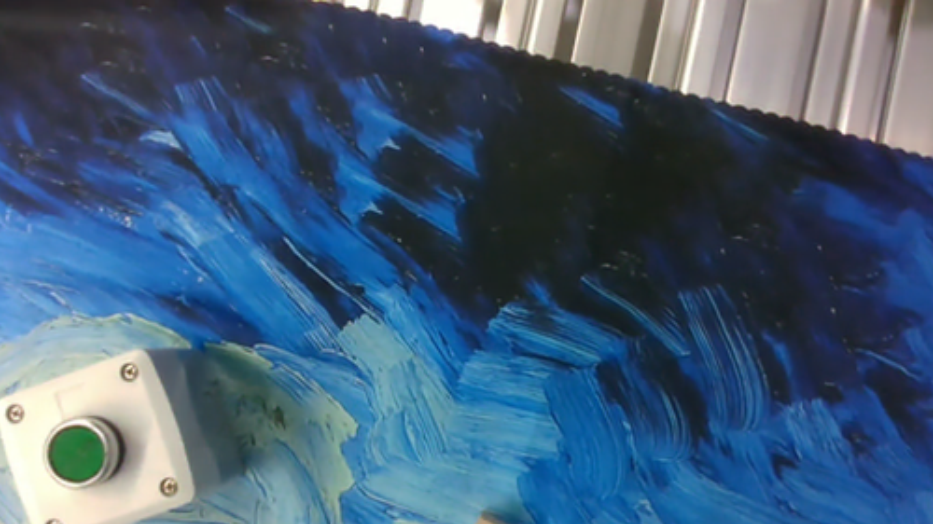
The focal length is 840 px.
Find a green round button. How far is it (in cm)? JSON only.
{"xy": [77, 454], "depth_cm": 34.1}
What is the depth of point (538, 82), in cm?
41.4
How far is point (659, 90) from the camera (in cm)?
41.2
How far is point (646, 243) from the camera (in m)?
0.409
